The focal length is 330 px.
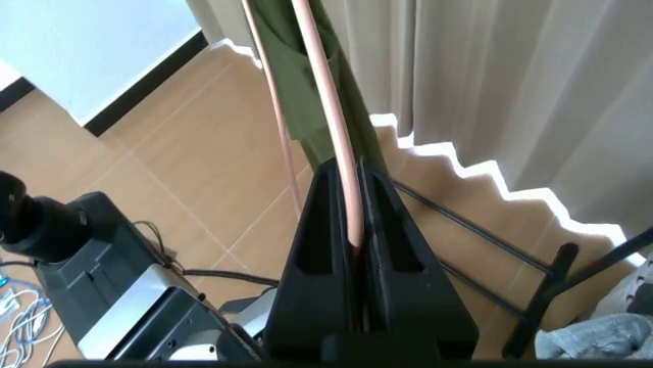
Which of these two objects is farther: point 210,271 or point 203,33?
point 203,33

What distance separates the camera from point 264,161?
4.420 ft

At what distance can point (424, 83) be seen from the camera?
96.7 centimetres

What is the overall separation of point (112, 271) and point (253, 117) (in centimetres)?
107.2

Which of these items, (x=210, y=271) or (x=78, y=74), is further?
(x=78, y=74)

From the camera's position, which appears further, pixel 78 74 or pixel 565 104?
pixel 78 74

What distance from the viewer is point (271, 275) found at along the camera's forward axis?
1149 millimetres

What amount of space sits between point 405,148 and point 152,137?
116.5 centimetres

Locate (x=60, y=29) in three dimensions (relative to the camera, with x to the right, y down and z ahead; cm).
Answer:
(-109.8, -64.3, 138.6)

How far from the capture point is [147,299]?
43.8 cm

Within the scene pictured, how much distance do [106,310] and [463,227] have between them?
941 millimetres

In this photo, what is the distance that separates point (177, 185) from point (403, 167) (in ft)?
3.078

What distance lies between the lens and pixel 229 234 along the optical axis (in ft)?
4.116

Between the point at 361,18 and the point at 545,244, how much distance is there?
0.827 m

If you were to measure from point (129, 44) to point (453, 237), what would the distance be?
1673 millimetres

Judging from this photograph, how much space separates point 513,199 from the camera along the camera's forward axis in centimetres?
103.6

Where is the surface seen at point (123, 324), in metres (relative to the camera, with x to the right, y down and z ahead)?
(-0.257, 0.183, 0.427)

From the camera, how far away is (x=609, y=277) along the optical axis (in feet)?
2.959

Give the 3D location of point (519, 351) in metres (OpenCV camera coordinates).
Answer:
(0.517, 0.441, 0.863)

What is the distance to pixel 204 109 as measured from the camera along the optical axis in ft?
5.100

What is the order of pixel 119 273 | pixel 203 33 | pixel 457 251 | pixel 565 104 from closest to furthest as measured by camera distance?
pixel 119 273, pixel 565 104, pixel 457 251, pixel 203 33

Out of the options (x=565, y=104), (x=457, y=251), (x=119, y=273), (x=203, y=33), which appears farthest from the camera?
(x=203, y=33)

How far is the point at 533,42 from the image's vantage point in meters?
0.686
